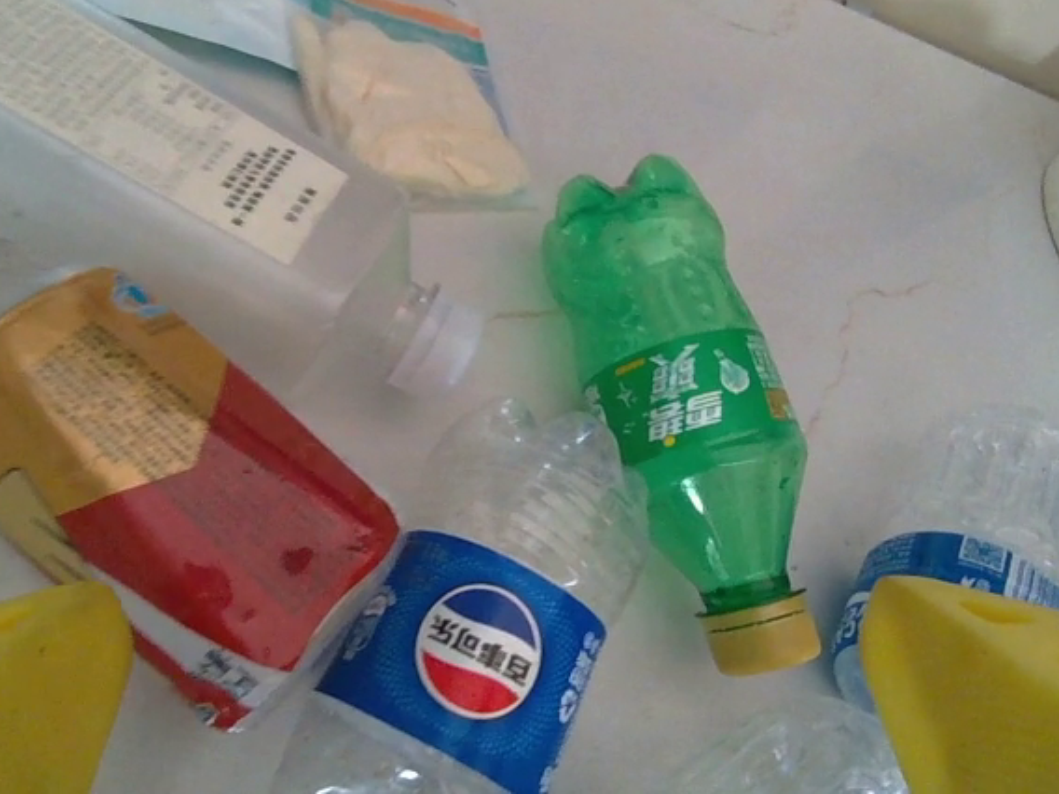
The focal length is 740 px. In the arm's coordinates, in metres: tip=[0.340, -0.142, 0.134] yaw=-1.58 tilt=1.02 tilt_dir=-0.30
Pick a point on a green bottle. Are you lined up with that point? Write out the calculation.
Green bottle: at (675, 364)
Where the gripper would land if lowered vertically: (340, 670)
Offset right in the picture ≈ 0.086 m
Offset up in the picture ≈ 0.082 m
Picture right, in the arm's axes = (cos(yaw), sin(yaw)) = (cos(-1.58), sin(-1.58)) = (-0.009, -1.000)
Picture up, in the arm's axes = (-sin(yaw), cos(yaw)) = (1.000, -0.009)
Move = offset right · picture right + offset up · picture up = 0.086 · (-0.009, -1.000) + 0.082 · (1.000, -0.009) = (0.081, -0.087) m
Target = tip + move = (0.340, -0.142) + (0.081, -0.087) = (0.421, -0.229) m
Distance to move = √(0.081² + (-0.087)²) = 0.119 m
Lined up (within 0.02 m)? 0.119 ≥ 0.02, so no
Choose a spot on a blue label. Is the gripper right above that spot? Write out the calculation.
Blue label: at (468, 655)
Where the gripper would land if lowered vertically: (340, 670)
Offset right in the picture ≈ 0.023 m
Offset up in the picture ≈ 0.002 m
Picture right, in the arm's axes = (cos(yaw), sin(yaw)) = (cos(-1.58), sin(-1.58)) = (-0.009, -1.000)
Picture up, in the arm's axes = (-sin(yaw), cos(yaw)) = (1.000, -0.009)
Move = offset right · picture right + offset up · picture up = 0.023 · (-0.009, -1.000) + 0.002 · (1.000, -0.009) = (0.002, -0.023) m
Target = tip + move = (0.340, -0.142) + (0.002, -0.023) = (0.342, -0.165) m
Distance to move = √(0.002² + (-0.023)²) = 0.023 m
Lined up (within 0.02 m)? 0.023 ≥ 0.02, so no
